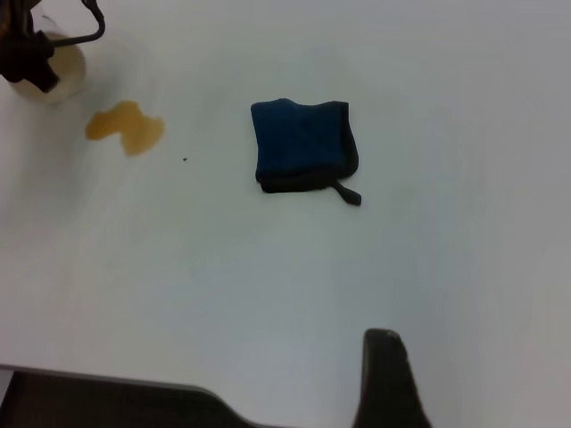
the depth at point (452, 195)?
55.3 centimetres
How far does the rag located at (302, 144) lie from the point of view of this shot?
58.4 centimetres
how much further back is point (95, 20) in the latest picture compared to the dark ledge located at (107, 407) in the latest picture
26.4 centimetres
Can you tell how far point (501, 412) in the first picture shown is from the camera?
44.1 centimetres
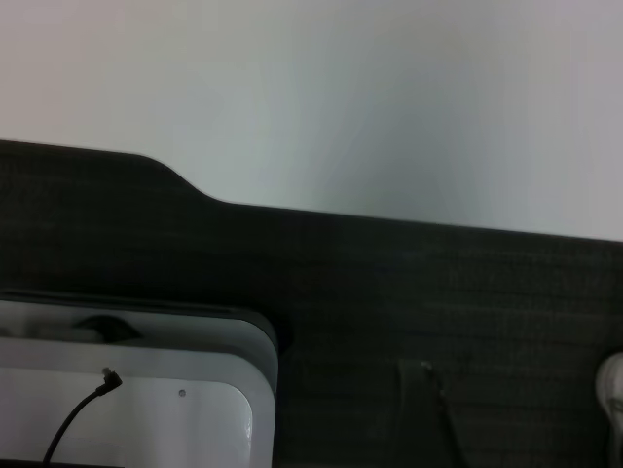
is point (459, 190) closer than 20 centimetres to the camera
no
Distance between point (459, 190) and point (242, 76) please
16.1 centimetres
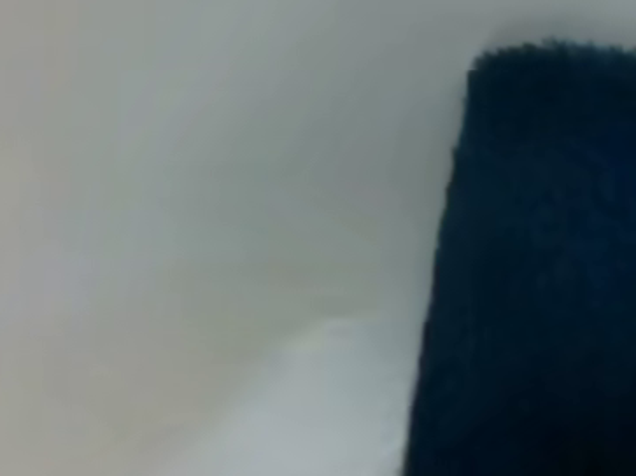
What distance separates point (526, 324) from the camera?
12.4 centimetres
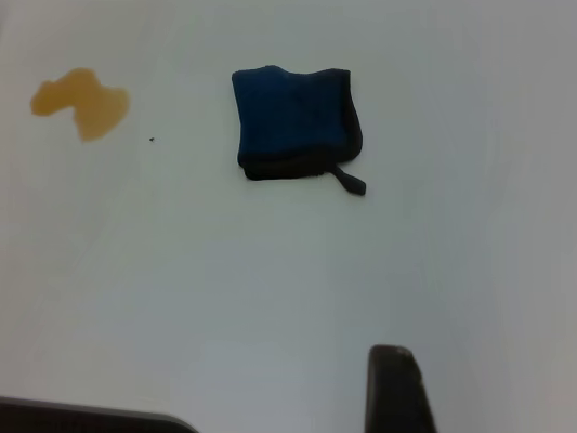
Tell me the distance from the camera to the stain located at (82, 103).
61.8 centimetres
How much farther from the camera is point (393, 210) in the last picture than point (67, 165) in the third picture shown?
41.2 centimetres
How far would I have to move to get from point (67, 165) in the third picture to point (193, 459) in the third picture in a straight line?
4.0 centimetres
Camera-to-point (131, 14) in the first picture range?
73.3 centimetres
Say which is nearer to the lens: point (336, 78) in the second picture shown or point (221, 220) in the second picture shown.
point (336, 78) in the second picture shown
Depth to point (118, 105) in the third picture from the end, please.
38.4 centimetres
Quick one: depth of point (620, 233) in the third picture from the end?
40.2 centimetres
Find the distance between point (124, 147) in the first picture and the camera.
61.1 centimetres
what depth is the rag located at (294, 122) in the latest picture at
58.3 centimetres
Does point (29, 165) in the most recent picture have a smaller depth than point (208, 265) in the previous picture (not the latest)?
no
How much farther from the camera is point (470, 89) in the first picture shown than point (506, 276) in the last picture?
11.7 centimetres
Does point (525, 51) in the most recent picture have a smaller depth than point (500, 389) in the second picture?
yes
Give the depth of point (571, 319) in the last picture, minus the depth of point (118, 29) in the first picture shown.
-22.5 centimetres
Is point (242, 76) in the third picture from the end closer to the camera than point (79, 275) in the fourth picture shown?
yes
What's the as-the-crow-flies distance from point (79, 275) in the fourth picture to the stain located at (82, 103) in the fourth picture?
18.3 centimetres
